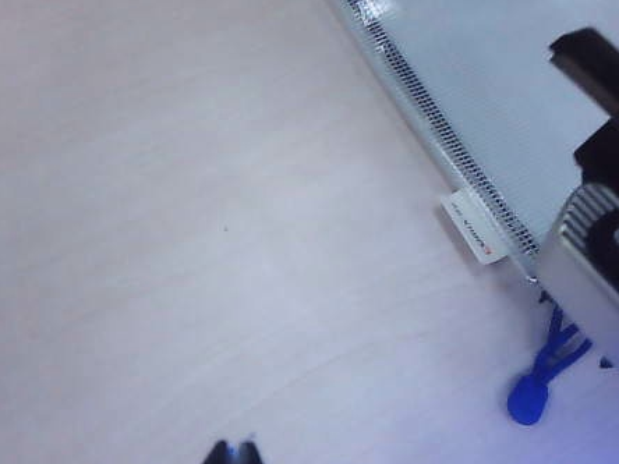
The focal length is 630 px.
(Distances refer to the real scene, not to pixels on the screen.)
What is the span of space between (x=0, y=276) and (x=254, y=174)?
0.412ft

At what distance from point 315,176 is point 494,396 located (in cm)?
13.2

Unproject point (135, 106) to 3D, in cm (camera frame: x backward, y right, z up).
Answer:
(-32.5, -9.0, 6.5)

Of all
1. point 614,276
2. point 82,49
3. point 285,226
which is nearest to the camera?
point 614,276

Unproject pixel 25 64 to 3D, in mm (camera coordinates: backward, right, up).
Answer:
(-329, -150, 88)

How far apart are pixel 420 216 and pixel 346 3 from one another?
0.14 m

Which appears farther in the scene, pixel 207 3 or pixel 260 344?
pixel 207 3

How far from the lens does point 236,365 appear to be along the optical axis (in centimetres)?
27.8

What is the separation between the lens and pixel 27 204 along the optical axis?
299 millimetres

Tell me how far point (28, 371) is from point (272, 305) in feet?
0.35

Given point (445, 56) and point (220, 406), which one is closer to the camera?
point (220, 406)

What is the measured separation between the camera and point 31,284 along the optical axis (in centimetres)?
28.3

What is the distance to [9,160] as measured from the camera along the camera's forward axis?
0.31 meters

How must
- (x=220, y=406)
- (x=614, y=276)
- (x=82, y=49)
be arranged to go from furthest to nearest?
(x=82, y=49)
(x=220, y=406)
(x=614, y=276)

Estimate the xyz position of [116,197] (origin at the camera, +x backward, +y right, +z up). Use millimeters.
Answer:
(-304, -93, 17)

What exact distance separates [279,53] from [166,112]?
0.07m

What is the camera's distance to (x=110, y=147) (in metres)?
0.32

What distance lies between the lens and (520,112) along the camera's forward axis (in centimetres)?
34.4

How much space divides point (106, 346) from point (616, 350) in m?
0.20

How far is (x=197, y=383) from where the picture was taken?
0.897 ft

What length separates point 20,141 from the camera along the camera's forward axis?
12.25 inches

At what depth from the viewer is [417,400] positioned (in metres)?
0.28

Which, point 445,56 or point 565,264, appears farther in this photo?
point 445,56
